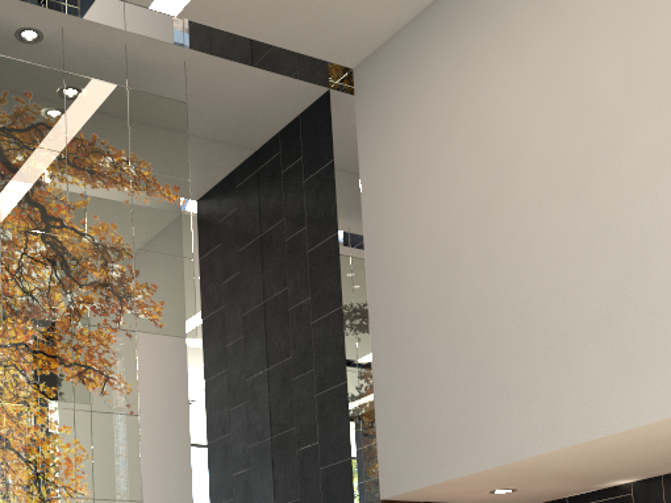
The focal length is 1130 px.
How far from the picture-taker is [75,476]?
6894mm

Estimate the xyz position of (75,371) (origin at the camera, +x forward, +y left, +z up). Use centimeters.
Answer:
(715, 164, -73)

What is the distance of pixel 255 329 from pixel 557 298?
10.5 feet

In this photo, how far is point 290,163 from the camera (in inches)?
367

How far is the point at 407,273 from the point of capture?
7828mm

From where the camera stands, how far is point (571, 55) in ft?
22.7

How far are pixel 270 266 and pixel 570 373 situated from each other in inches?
137

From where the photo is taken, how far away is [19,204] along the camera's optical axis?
7.35 metres

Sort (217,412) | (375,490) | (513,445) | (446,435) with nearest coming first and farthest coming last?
(513,445) < (446,435) < (375,490) < (217,412)

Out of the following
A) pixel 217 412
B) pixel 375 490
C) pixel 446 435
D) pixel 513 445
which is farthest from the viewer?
pixel 217 412

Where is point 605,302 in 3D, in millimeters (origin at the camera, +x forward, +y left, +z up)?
(6326, -1449, -280)

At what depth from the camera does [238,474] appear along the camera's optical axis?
8.63 meters

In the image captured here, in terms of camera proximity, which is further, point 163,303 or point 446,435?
point 163,303

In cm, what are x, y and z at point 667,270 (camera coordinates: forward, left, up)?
(603, -168, -11)

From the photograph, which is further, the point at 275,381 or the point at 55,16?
the point at 275,381

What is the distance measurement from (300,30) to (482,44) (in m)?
1.34

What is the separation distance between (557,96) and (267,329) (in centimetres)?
322

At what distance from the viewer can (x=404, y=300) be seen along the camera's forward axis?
780 cm

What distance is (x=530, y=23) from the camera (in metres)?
7.27

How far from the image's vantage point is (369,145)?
8459mm

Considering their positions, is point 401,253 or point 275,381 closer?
point 401,253

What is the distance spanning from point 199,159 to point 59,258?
2295mm

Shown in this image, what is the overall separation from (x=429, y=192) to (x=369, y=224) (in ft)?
2.16
